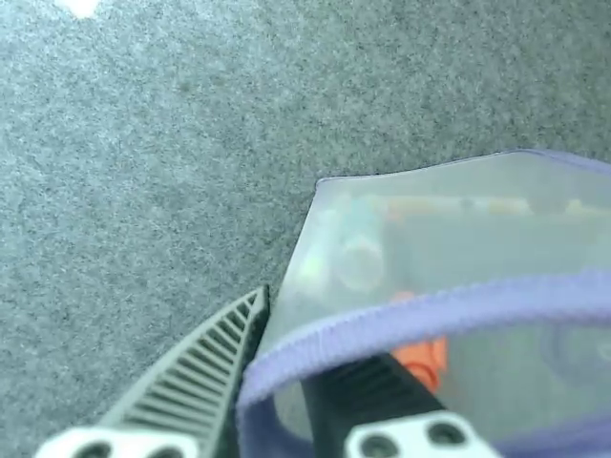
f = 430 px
Prompt: Say the depth of the spot at pixel (185, 44).
Response: 0.26 m

Prompt: Please determine how far apart the spot at pixel (198, 306) and the spot at pixel (185, 44) are.
Response: 0.16 m

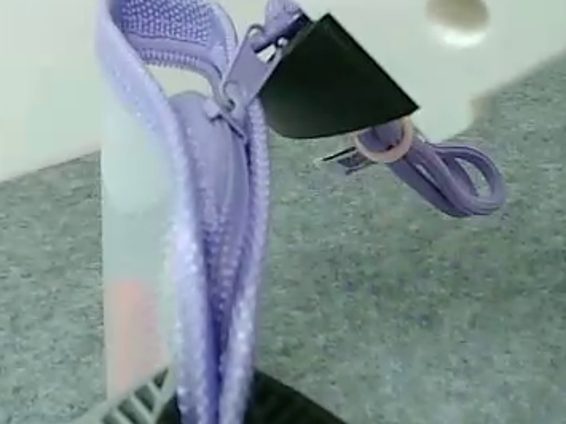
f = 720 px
Prompt: Say the depth of the spot at pixel (357, 198).
Response: 0.45 m

Prompt: Please determine how far apart the spot at pixel (357, 198) and the spot at pixel (225, 303) are.
Response: 0.33 m

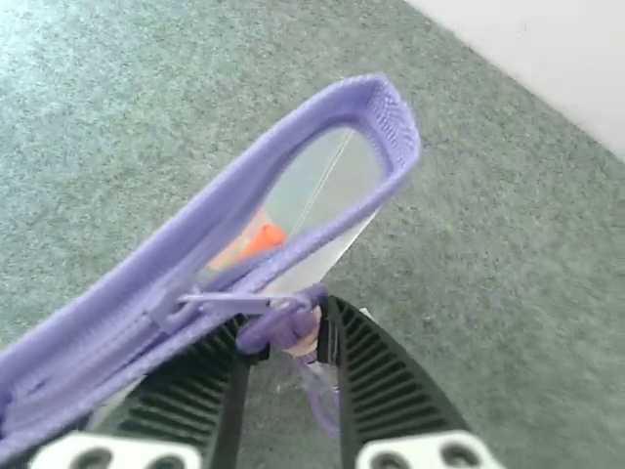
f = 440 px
Prompt: Say the depth of the spot at pixel (468, 264).
Response: 0.33 m

Prompt: Please determine how far apart the spot at pixel (351, 260) and the spot at pixel (397, 194) are.
Response: 0.07 m

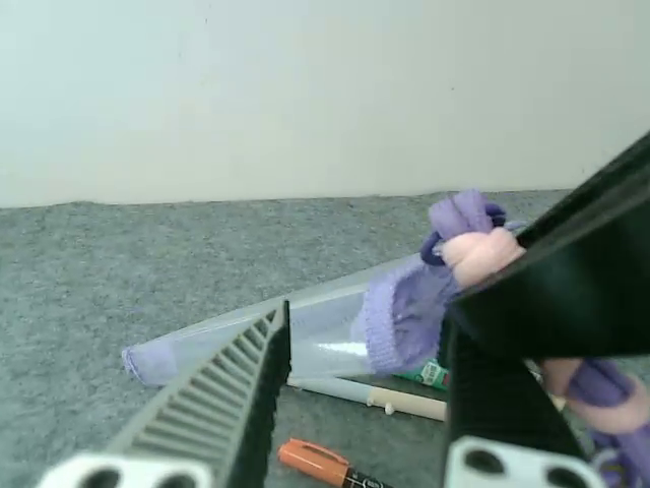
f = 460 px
Prompt: Say the depth of the spot at pixel (1, 398).
Response: 0.28 m

Prompt: Please determine how far apart the spot at pixel (1, 398) and the spot at pixel (576, 255) are.
Response: 0.33 m

